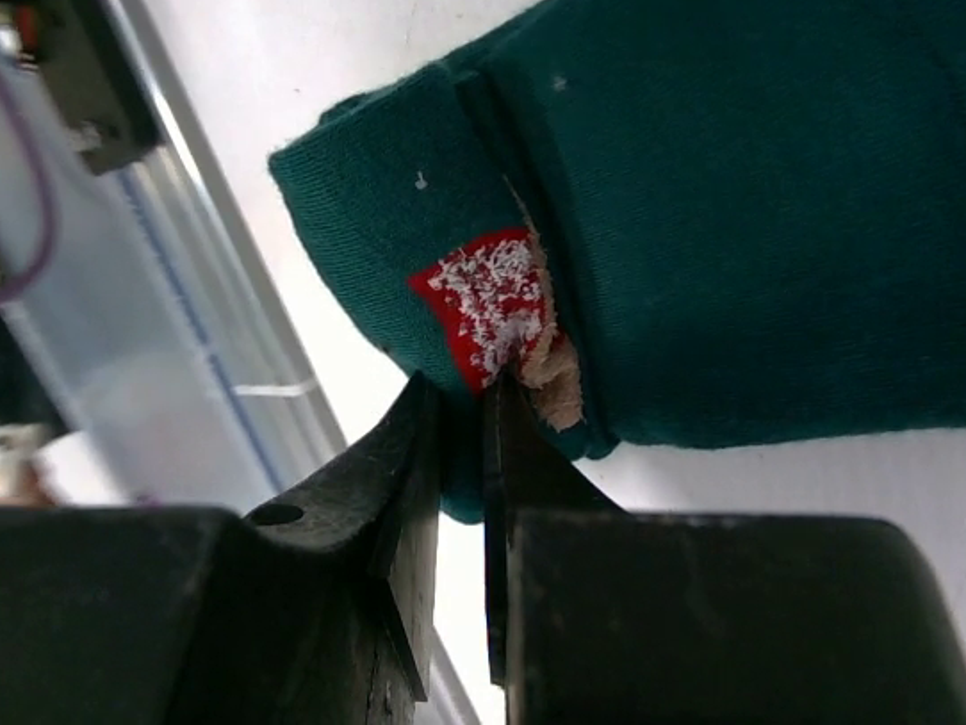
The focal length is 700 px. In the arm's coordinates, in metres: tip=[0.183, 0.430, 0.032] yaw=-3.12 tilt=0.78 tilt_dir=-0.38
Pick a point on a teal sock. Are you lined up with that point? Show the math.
Teal sock: pixel (765, 138)
Where the gripper would land if lowered vertically: (528, 339)
Offset right in the picture ≈ 0.044 m
Offset up in the picture ≈ 0.060 m
Picture right, in the arm's axes = (cos(yaw), sin(yaw)) = (cos(-3.12), sin(-3.12)) = (-1.000, -0.022)
Picture up, in the arm's axes = (-sin(yaw), cos(yaw)) = (0.022, -1.000)
Move = offset right · picture right + offset up · picture up = 0.044 · (-1.000, -0.022) + 0.060 · (0.022, -1.000) = (-0.043, -0.061) m
Goal = tip + move = (0.183, 0.430) + (-0.043, -0.061) = (0.140, 0.369) m
Distance to move = √((-0.043)² + (-0.061)²) = 0.075 m
Lined up (within 0.02 m)? 0.075 ≥ 0.02, so no
